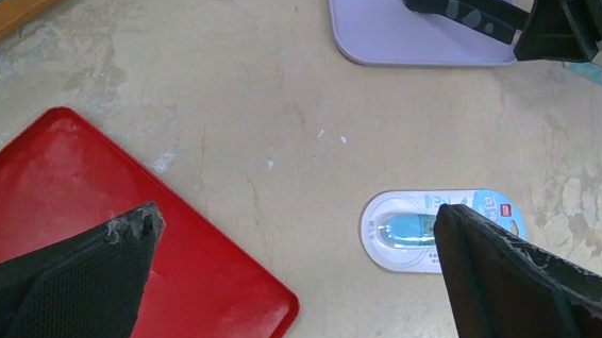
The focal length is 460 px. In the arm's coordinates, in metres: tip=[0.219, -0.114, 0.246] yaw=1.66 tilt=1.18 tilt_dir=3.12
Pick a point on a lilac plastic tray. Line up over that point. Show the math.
Lilac plastic tray: at (385, 35)
Spot straight below the gripper: (242, 263)
Gap right in the picture ≈ 0.127 m
Gap up in the picture ≈ 0.225 m
Picture right, in the arm's axes = (cos(yaw), sin(yaw)) = (cos(1.66), sin(1.66)) = (-0.089, 0.996)
Picture up, in the arm's axes = (-sin(yaw), cos(yaw)) = (-0.996, -0.089)
Move = gap right * picture right + gap up * picture up = 0.127 * (-0.089, 0.996) + 0.225 * (-0.996, -0.089) = (-0.235, 0.106) m
Goal = tip + move = (0.219, -0.114) + (-0.235, 0.106) = (-0.016, -0.008) m
Distance to move = sqrt((-0.235)^2 + 0.106^2) = 0.258 m
Lined up before the move (within 0.02 m)? 0.258 >= 0.02, so no
